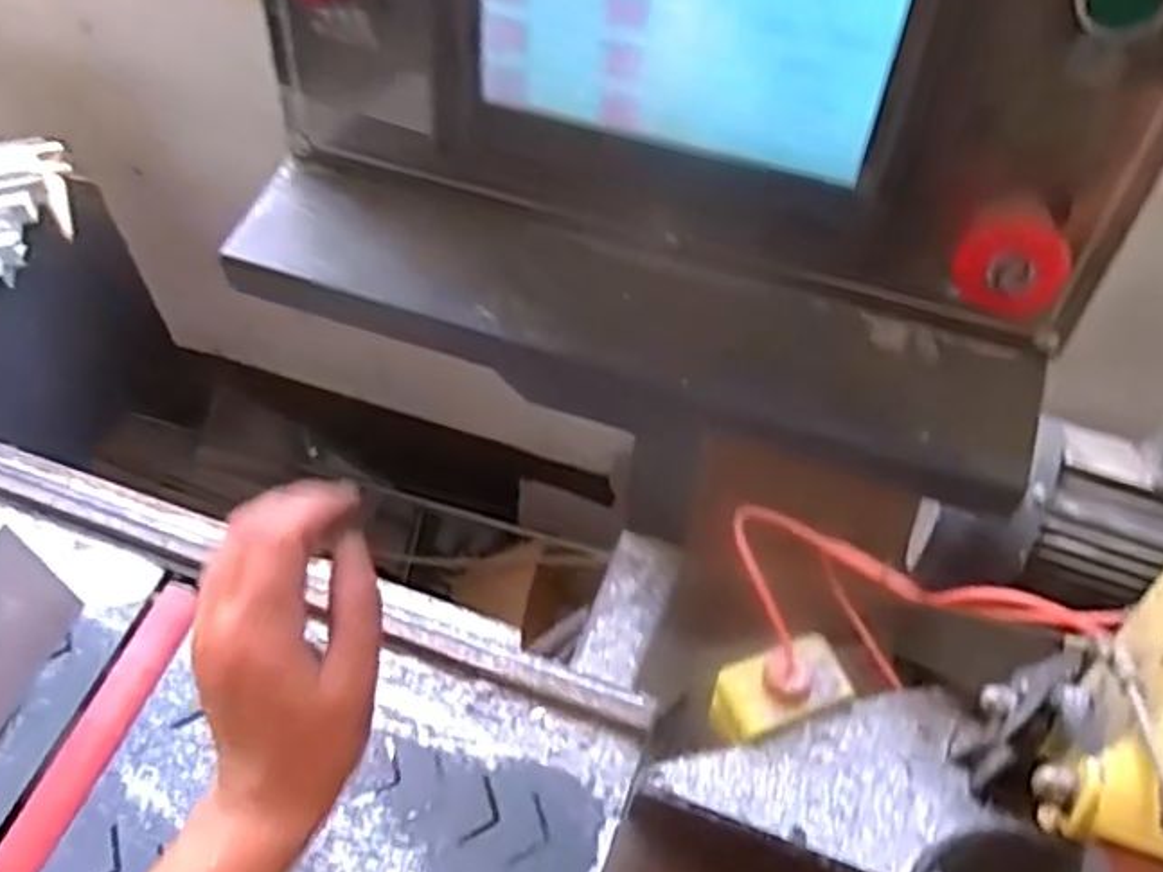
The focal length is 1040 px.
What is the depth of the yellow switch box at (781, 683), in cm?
83.9
